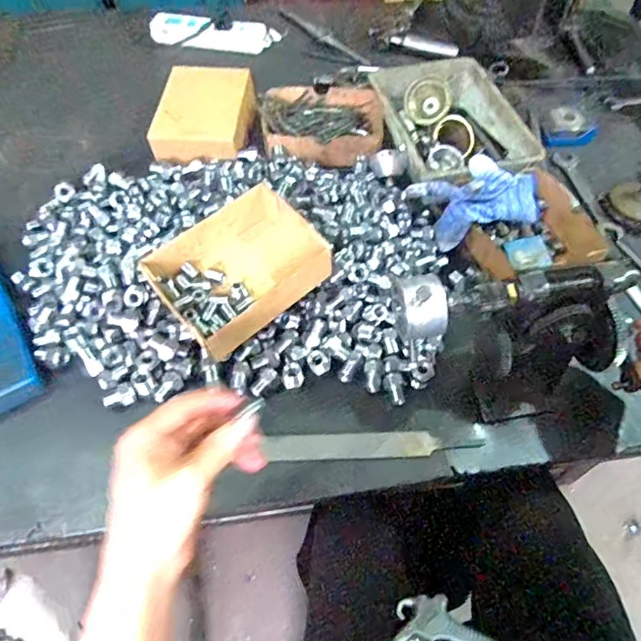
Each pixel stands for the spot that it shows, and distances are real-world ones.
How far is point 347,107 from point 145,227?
36.5 centimetres

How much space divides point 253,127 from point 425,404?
492mm

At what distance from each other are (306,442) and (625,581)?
95.5 cm

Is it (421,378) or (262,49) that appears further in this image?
(262,49)

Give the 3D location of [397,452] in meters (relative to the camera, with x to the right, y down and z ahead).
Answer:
(0.076, 0.129, 0.474)

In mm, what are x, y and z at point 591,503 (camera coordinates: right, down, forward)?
(607, 409, 1072)

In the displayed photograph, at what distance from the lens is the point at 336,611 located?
55.7cm

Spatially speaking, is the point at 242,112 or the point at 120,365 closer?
the point at 120,365

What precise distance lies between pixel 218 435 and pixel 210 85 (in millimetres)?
589

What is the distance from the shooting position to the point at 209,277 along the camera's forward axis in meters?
0.510

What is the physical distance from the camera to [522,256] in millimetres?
578

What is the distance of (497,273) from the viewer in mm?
566

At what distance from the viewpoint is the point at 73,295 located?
53.3 cm

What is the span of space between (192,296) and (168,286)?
33 millimetres

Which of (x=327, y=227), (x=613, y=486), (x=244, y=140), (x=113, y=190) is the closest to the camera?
(x=327, y=227)

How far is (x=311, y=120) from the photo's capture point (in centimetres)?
73.5

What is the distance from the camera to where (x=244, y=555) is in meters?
0.937

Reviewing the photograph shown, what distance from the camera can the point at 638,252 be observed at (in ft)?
2.008

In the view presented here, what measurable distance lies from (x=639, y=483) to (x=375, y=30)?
3.520 ft

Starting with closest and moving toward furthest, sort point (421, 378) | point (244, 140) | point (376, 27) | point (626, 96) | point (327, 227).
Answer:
point (421, 378) < point (327, 227) < point (244, 140) < point (626, 96) < point (376, 27)

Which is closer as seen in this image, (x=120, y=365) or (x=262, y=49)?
(x=120, y=365)

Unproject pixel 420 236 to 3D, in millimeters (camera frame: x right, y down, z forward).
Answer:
(127, -107, 607)

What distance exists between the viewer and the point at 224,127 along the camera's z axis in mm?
677
